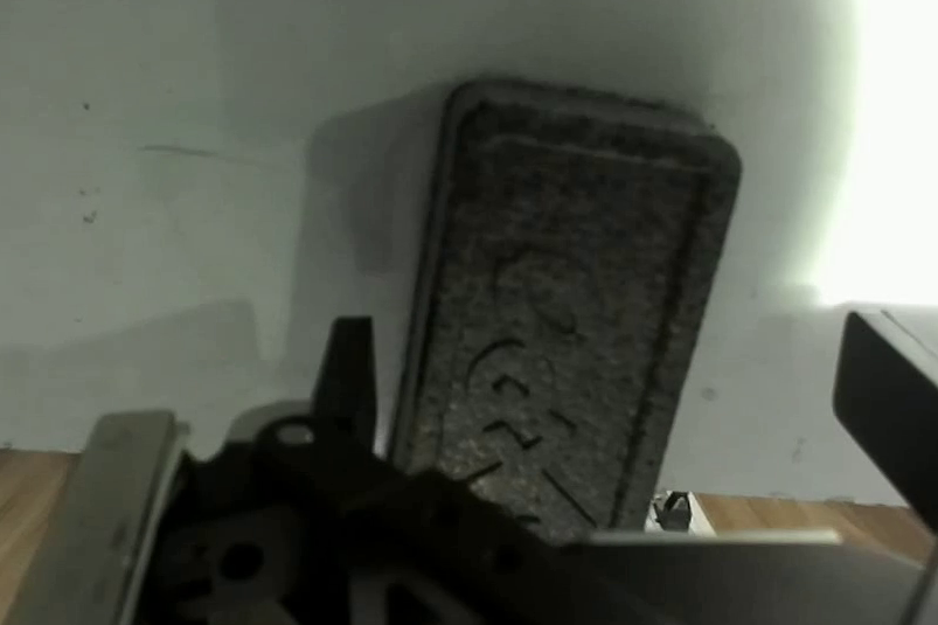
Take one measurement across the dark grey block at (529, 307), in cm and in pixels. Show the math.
Actual size ~ 5.4 cm
Edge pixels: (418, 286), (696, 339)
Apparent size = sqrt((696 - 418)**2 + (339 - 286)**2) = 283 px
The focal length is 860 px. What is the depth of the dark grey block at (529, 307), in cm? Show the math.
Distance = focal length * actual size / apparent size = 860 * 5.4 / 283 = 16.4 cm
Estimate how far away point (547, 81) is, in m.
0.170
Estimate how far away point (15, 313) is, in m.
0.182
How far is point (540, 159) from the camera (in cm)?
15.4
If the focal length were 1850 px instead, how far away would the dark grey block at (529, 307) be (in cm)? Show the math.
Distance = focal length * actual size / apparent size = 1850 * 5.4 / 283 = 35.3 cm
